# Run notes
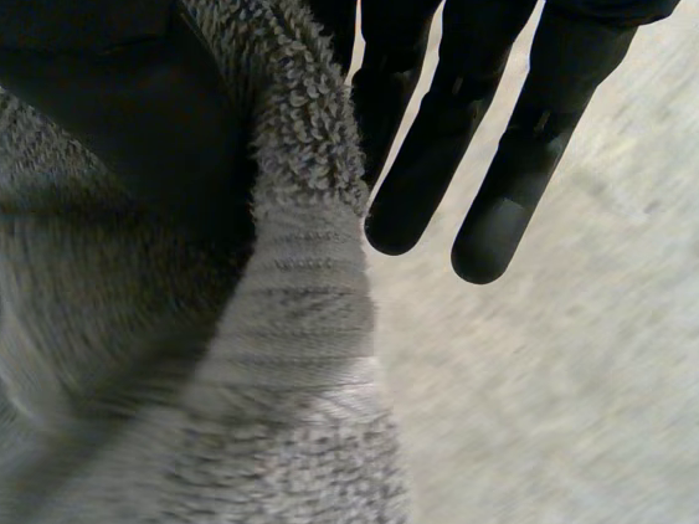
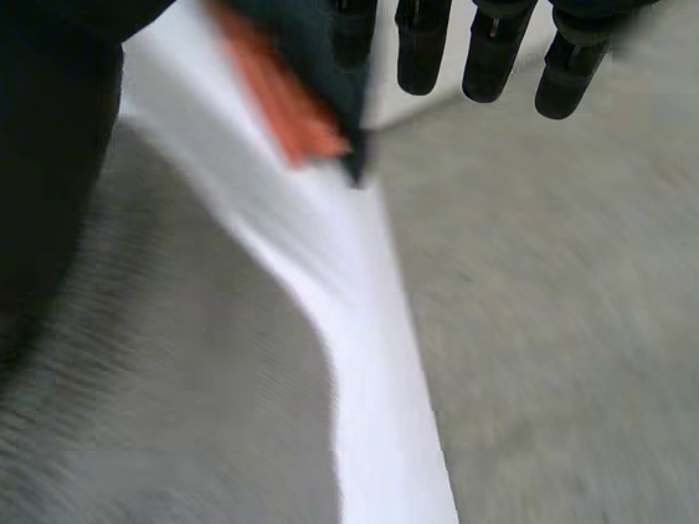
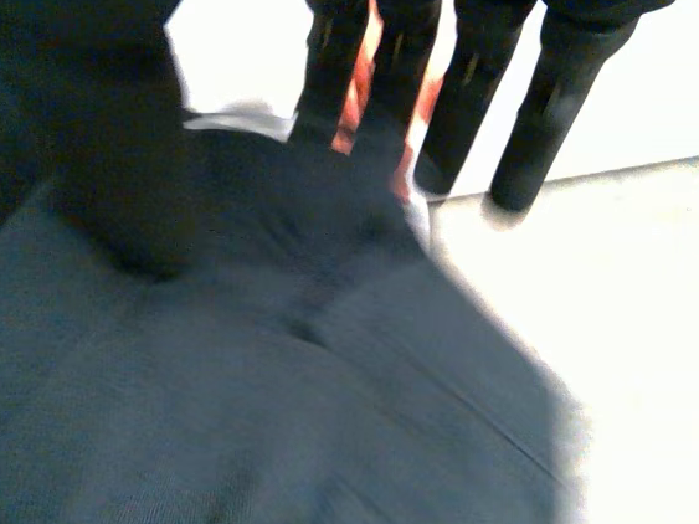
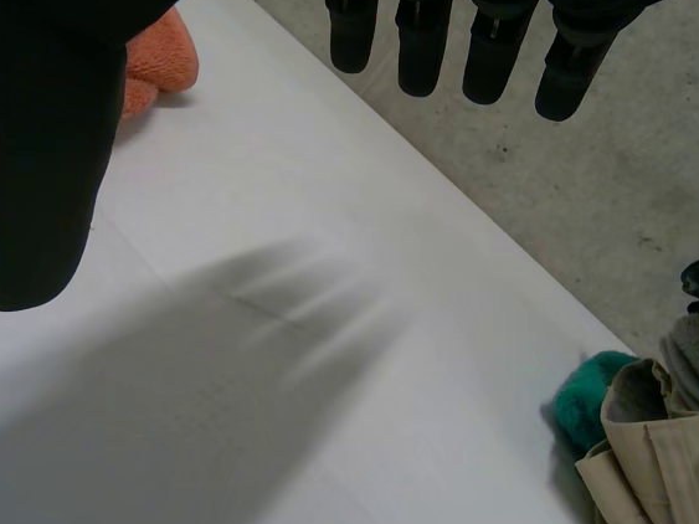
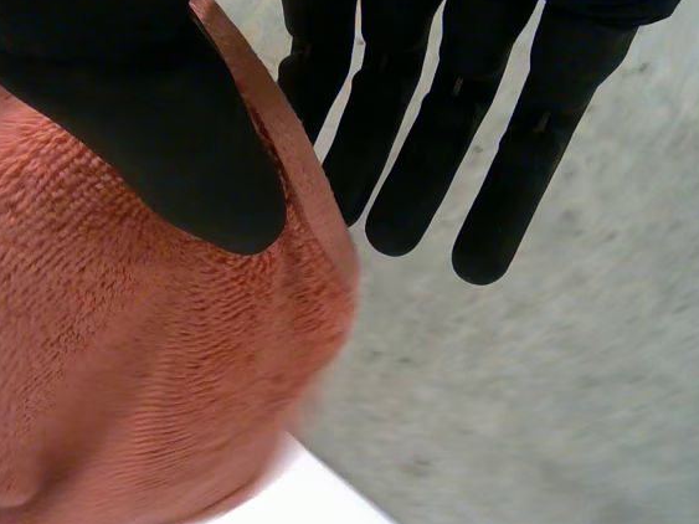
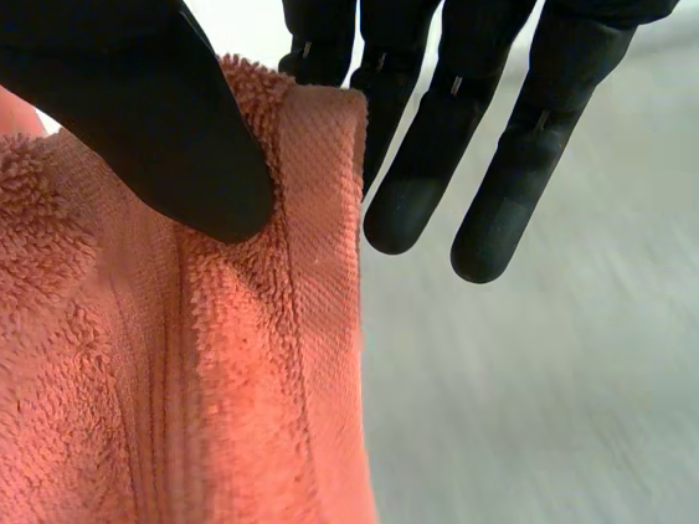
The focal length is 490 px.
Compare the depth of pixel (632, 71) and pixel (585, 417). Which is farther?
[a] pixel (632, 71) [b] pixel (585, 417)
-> [a]
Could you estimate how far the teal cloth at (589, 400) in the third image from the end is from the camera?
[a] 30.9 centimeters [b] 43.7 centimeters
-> [a]
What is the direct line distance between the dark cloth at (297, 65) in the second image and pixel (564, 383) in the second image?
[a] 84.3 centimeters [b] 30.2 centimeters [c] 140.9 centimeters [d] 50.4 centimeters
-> [d]
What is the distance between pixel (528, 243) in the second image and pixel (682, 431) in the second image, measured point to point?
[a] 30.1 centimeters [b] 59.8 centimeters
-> [a]
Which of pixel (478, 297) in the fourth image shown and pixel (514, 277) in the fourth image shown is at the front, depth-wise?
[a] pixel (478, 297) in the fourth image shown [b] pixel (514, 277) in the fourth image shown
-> [a]
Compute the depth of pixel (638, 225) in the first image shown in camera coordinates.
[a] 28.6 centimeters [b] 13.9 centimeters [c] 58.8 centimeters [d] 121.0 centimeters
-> [c]
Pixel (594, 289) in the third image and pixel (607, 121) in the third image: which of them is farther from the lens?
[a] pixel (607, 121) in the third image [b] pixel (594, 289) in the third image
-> [a]
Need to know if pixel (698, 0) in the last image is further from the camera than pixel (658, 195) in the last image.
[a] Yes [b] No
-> [a]
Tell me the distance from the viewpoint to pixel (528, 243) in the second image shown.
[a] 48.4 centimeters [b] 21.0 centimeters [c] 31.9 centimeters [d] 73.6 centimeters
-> [d]
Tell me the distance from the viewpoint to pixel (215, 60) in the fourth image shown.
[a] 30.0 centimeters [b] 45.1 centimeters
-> [b]
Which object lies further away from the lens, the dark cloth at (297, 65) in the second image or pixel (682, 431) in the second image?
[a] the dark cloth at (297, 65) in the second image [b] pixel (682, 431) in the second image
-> [b]
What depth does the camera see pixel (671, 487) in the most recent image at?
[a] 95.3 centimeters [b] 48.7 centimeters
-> [b]
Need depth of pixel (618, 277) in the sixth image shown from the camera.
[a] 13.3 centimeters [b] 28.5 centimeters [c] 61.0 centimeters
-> [c]
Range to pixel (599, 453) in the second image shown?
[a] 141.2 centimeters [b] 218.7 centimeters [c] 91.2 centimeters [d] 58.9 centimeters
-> [d]
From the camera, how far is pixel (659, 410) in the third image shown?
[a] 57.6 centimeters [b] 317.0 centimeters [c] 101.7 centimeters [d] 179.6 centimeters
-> [a]
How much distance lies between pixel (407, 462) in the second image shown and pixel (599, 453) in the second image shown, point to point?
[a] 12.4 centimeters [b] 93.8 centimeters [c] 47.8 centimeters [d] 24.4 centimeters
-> [d]
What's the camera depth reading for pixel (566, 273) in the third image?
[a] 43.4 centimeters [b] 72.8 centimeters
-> [b]
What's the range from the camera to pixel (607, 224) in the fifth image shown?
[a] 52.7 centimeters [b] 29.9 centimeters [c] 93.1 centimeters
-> [a]
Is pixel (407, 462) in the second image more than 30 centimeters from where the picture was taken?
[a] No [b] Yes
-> [b]
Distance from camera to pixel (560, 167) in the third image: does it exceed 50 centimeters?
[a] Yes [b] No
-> [a]
